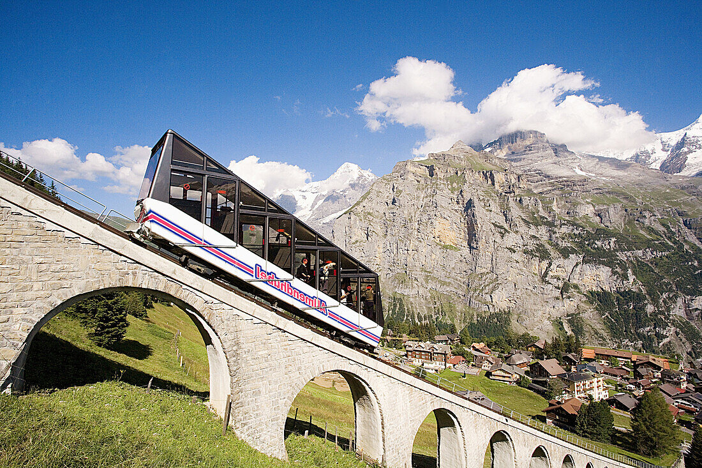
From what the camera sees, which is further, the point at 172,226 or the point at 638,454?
the point at 638,454

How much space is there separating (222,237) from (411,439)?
601 inches

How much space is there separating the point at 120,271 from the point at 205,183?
3.99m

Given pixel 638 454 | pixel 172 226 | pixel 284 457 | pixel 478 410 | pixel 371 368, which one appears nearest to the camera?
pixel 172 226

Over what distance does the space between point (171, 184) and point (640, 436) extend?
6747 centimetres

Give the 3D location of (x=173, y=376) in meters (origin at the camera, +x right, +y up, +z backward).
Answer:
(-9.93, -7.98, -19.06)

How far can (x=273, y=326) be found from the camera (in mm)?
13922

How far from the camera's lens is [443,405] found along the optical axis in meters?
20.4

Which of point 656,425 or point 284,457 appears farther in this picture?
point 656,425

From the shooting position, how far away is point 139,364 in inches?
739

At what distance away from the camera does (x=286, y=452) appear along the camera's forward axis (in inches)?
552

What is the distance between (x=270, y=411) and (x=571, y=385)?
9000 centimetres

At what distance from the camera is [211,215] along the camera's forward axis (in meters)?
12.5

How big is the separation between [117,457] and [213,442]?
3.73 meters

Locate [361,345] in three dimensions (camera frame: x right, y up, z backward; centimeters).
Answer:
(56, -595, -1822)

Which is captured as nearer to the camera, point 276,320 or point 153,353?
point 276,320

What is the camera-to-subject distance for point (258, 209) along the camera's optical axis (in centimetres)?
1390

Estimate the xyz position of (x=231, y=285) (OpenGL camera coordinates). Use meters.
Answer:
(-4.90, -2.10, -13.98)

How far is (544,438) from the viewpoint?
2608 cm

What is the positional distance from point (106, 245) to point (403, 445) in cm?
1702

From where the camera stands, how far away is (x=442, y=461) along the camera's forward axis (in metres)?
22.4

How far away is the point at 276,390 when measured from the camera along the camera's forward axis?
13648mm

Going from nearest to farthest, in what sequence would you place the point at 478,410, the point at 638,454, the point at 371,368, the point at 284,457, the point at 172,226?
the point at 172,226 → the point at 284,457 → the point at 371,368 → the point at 478,410 → the point at 638,454
